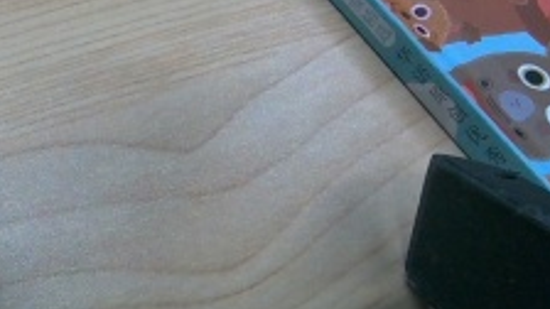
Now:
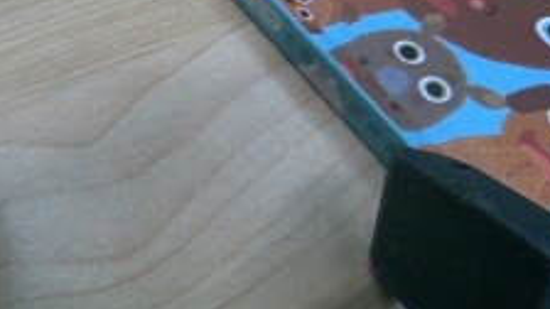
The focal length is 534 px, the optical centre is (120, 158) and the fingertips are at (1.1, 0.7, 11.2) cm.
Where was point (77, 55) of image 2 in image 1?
[179, 57]
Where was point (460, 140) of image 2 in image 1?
out of view
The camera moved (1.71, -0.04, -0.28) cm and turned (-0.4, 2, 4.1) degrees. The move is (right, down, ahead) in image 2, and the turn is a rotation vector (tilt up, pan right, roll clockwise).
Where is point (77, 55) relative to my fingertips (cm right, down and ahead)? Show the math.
Match in image 1: (179, 57)
Lens distortion: small
Corrected for the turn = (179, 57) rotated by (0.4, -2, -4.1) degrees = (153, 50)
Disparity in x = 153 - 77 = 76 px
Pixels from centre = 153 - 120 = 33 px
Depth = (focal length * move right - pixels from centre * move ahead) / disparity = (534 * 1.71 - 33 * (-0.28)) / 76 = (913.14 - (-9.24)) / 76 = 922.38 / 76 = 12.1 cm
Right of the camera = (x - centre x) * depth / focal length = (77 - 120) * 12.1 / 534 = -1.0 cm
Down from the camera = (y - centre y) * depth / focal length = (55 - 158) * 12.1 / 534 = -2.3 cm
Offset = (right, down, depth) - fingertips = (-1.0, -2.3, 12.1) - (1.1, 0.7, 11.2) = (-2.1, -3.0, 0.9) cm
Would closing now pinch that exact spot? no
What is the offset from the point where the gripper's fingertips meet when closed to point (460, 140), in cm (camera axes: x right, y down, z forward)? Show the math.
Match in image 1: out of view, so can't triangulate
Depth ≈ 10.3 cm
Right of the camera = (x - centre x) * depth / focal length = (460 - 120) * 10.3 / 534 = 6.6 cm
Down from the camera = (y - centre y) * depth / focal length = (140 - 158) * 10.3 / 534 = -0.3 cm
Offset = (right, down, depth) - fingertips = (6.6, -0.3, 10.3) - (1.1, 0.7, 11.2) = (5.5, -1.0, -0.9) cm
Would closing now pinch that exact spot? no
